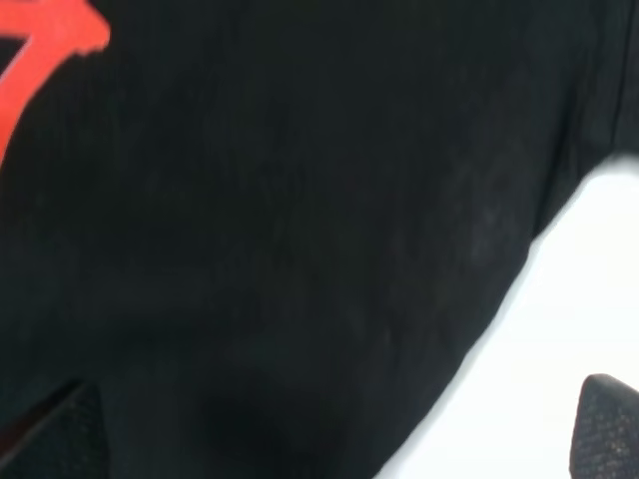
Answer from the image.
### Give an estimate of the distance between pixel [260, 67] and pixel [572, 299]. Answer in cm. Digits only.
11.3

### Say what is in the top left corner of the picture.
part of a red print on black fabric

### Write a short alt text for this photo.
Close-up of black fabric between gripper fingers

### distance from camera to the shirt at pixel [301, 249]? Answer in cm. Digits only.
16.7

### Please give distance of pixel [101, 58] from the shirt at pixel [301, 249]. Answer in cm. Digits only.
6.9

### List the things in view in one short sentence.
A black piece of fabric with a red marking, a bright white surface, and dark gripper tips at the lower corners.

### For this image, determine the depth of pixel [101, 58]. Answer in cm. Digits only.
14.6

